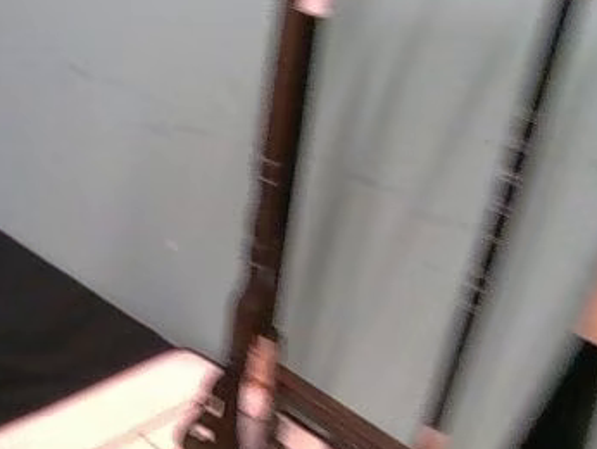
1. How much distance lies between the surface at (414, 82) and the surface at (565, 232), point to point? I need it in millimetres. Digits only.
103
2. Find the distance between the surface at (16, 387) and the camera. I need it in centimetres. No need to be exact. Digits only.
43
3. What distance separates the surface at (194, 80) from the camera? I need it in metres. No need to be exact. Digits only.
0.45
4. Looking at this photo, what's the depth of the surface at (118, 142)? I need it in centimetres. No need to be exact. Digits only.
51
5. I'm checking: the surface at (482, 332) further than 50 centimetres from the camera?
no
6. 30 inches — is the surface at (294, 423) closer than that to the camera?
yes
